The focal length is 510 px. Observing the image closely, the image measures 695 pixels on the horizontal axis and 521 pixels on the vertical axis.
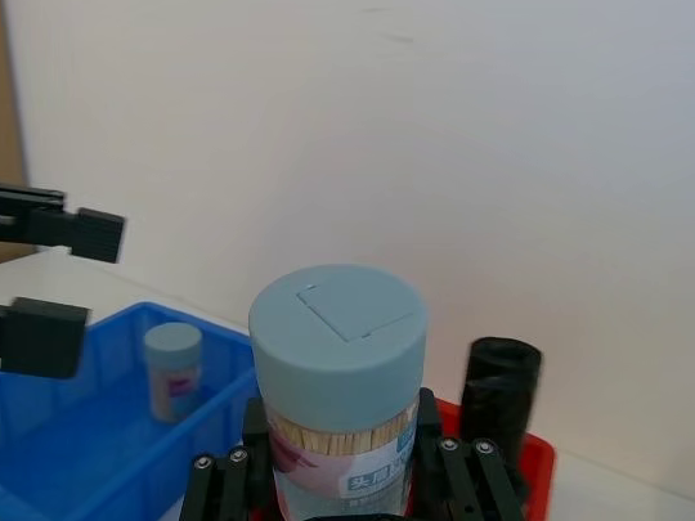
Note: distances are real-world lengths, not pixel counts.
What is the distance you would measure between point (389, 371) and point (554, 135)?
35.9 cm

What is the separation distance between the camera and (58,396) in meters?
0.448

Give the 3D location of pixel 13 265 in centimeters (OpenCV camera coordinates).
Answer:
(-49.7, 0.8, 73.0)

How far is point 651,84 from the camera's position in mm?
372

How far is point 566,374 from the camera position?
0.470m

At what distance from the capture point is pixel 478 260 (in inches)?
18.76

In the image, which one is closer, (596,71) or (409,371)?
(409,371)

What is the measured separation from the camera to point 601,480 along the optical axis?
461mm

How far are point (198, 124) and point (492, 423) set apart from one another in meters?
0.454

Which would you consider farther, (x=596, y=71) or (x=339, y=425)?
(x=596, y=71)

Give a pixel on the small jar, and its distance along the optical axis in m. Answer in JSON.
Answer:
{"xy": [173, 369], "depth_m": 0.438}

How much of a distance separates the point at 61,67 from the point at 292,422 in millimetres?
718

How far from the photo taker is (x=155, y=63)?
58.6 cm

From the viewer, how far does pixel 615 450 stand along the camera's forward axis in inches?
18.53

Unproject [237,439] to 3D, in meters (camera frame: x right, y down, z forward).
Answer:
(-0.096, 0.156, 0.438)

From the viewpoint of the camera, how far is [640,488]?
0.456 m

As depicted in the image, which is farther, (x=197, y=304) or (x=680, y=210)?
(x=197, y=304)

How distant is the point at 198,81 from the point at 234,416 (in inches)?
14.55
